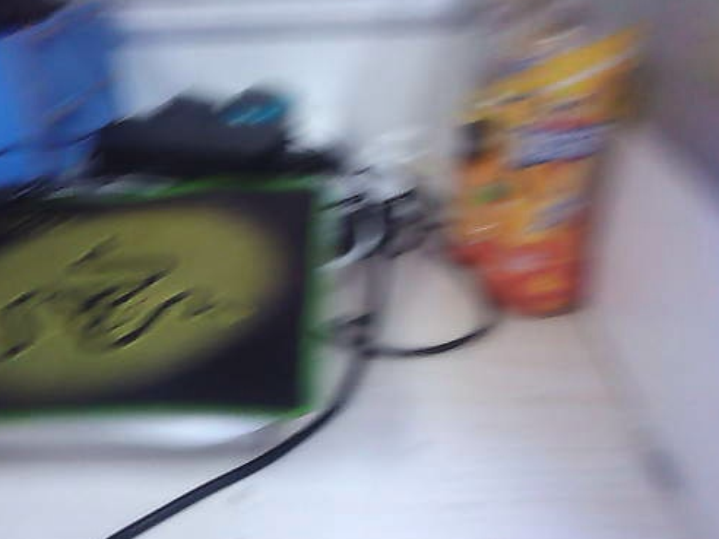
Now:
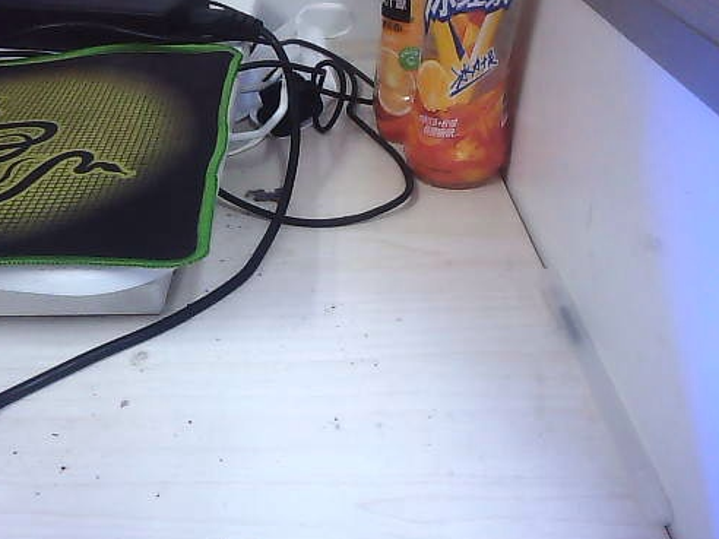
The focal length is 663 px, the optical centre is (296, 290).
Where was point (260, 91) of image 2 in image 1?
[340, 221]
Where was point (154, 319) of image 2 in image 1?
[252, 455]
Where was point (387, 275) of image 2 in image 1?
[475, 411]
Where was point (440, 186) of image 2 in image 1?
[519, 315]
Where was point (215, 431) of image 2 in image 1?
out of view
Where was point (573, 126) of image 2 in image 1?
[658, 274]
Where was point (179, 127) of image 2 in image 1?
[275, 270]
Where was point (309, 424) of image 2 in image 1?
out of view
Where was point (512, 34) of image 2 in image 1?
[588, 179]
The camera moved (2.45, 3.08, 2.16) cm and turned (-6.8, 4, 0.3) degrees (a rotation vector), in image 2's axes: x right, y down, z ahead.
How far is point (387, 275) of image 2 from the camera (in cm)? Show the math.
Match in image 1: (475, 411)
Lens distortion: small
Without the rotation = (475, 411) rotated by (6.8, -4, -0.3) degrees = (424, 329)
Shift in y = 329 − 275 = 54 px
Pixels from centre = 329 − 290 = 39 px
Depth = (focal length × move down − pixels from centre × move ahead) ÷ shift = (663 × 3.08 − 39 × 2.16) ÷ 54 = (2042.04 − 84.24) ÷ 54 = 1957.8 ÷ 54 = 36.3 cm
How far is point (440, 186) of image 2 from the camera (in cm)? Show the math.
Match in image 1: (519, 315)
Lens distortion: small
Without the rotation = (519, 315) rotated by (6.8, -4, -0.3) degrees = (469, 235)
Shift in y = 235 − 186 = 49 px
Pixels from centre = 235 − 290 = -55 px
Depth = (focal length × move down − pixels from centre × move ahead) ÷ shift = (663 × 3.08 − (-55) × 2.16) ÷ 49 = (2042.04 − (-118.8)) ÷ 49 = 2160.84 ÷ 49 = 44.1 cm
